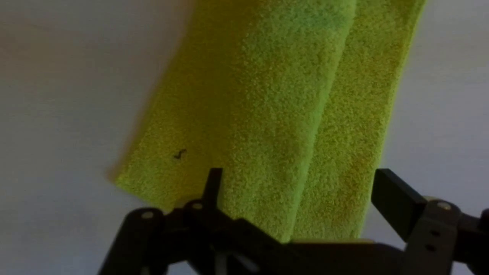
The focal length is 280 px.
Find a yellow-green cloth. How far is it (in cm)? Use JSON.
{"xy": [269, 110], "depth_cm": 17.3}
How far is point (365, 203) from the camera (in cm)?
20.0
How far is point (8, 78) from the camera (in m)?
0.194
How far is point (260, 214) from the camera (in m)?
0.186
